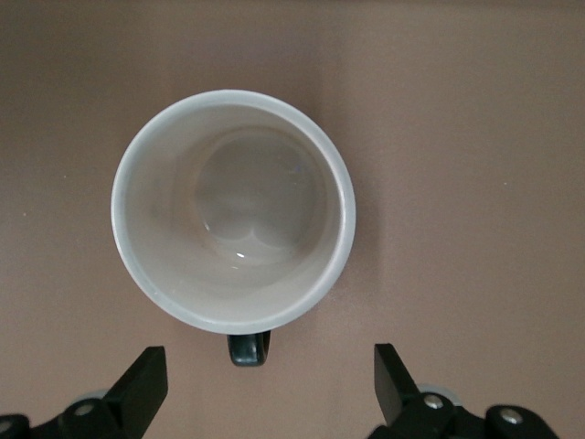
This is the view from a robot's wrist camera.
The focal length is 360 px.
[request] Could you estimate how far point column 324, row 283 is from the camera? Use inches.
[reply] 5.5
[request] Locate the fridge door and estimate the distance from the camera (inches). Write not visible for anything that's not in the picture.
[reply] not visible
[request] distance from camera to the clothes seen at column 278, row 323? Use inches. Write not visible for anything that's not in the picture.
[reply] not visible
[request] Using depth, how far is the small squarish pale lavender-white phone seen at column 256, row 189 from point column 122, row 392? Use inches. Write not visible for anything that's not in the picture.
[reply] not visible
